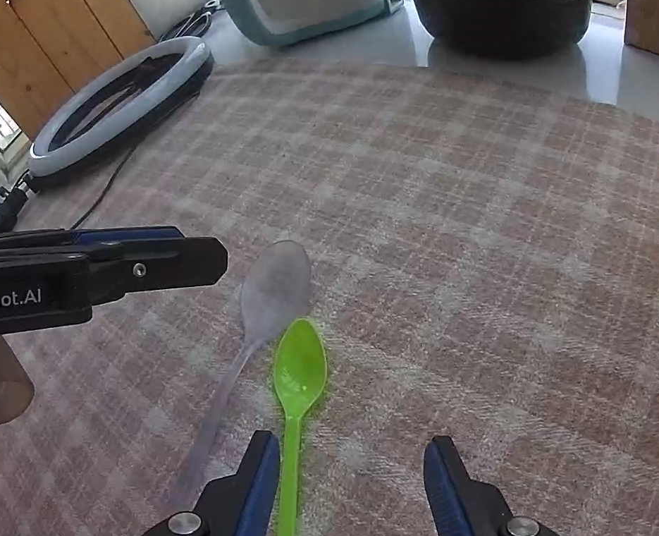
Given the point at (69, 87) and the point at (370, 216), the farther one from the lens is the point at (69, 87).
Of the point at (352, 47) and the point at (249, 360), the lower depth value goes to the point at (249, 360).
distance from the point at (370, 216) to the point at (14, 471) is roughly 27.8 cm
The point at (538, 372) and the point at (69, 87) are 64.6 cm apart.
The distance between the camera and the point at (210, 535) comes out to 7.0 cm.
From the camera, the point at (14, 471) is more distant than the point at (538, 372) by 4.9 cm.
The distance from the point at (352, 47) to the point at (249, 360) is 31.0 cm.
